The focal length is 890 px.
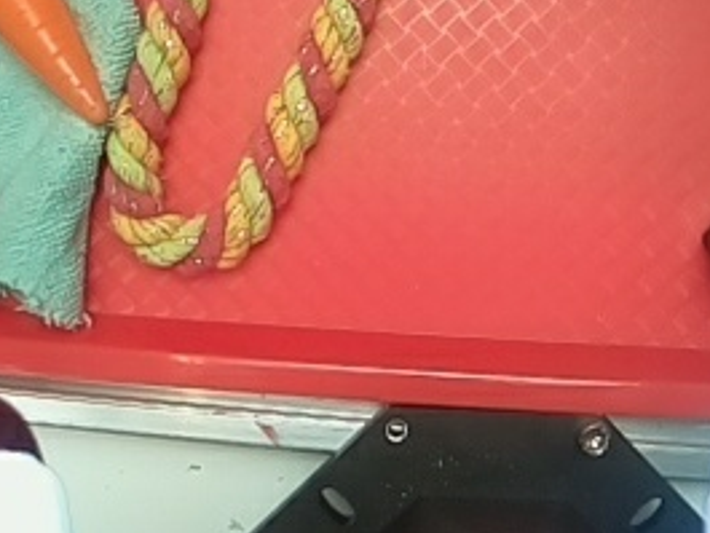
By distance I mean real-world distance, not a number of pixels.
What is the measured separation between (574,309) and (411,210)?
6.1cm

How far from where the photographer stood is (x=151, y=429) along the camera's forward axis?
29.4cm

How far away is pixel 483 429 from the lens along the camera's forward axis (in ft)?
0.907

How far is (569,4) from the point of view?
278 mm

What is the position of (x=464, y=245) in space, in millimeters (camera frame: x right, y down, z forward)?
(35, -6, 286)

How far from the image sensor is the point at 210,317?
29.0cm

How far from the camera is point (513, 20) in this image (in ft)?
0.917

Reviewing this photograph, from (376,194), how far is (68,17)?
0.371ft

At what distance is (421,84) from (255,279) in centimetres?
8.3

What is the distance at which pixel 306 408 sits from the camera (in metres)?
0.292

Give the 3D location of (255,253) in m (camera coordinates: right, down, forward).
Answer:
(-0.032, -0.004, 0.288)

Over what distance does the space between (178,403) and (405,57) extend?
134 millimetres

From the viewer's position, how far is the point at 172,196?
0.944 ft

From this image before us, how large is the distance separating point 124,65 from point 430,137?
0.329 feet

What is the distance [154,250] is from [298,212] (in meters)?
0.047

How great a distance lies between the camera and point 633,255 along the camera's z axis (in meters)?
0.284

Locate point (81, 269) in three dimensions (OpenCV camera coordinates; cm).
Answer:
(-8.7, 0.1, 28.4)

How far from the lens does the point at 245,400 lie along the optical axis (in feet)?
0.959
